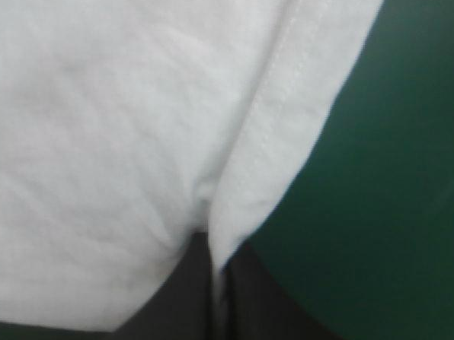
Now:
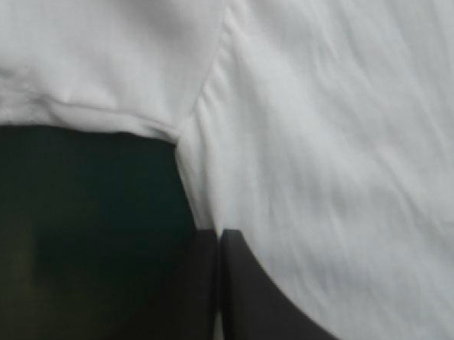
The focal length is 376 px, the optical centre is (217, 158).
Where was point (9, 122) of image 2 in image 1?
out of view
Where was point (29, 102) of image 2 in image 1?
out of view
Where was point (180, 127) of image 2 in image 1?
out of view
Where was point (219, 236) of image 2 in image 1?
on the gripper
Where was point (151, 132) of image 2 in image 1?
out of view
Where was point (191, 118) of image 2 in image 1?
out of view
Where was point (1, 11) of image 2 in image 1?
out of view
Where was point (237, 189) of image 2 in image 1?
out of view
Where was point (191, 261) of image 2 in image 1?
on the gripper
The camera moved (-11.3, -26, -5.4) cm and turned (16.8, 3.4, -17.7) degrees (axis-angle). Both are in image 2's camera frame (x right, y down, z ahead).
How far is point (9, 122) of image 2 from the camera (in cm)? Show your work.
In image 1: out of view, so can't triangulate
Depth by eye ≈ 11.2 cm
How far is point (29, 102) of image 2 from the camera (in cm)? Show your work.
In image 1: out of view, so can't triangulate
Depth by eye ≈ 11.0 cm
